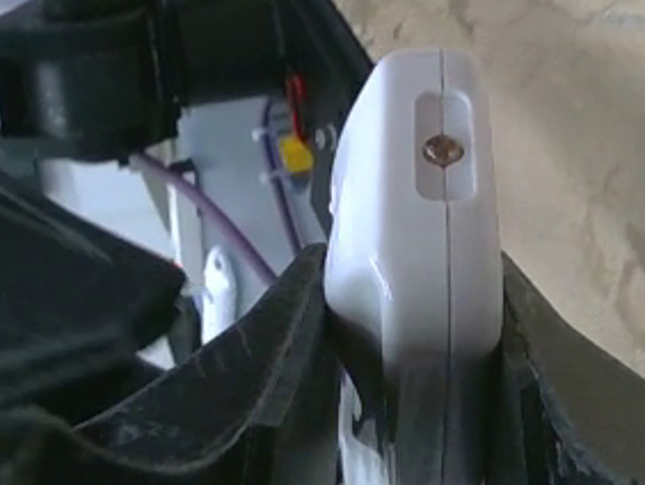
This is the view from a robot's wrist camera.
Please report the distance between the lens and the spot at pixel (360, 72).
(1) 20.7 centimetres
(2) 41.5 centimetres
2

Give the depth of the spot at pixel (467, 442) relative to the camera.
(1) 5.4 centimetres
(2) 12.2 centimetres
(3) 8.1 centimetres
2

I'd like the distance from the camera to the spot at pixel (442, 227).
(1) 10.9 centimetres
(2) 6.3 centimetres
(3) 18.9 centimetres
1

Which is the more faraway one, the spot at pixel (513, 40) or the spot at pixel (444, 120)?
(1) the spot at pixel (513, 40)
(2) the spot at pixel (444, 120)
1

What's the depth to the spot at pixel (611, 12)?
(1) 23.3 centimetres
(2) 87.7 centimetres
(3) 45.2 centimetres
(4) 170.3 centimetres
1

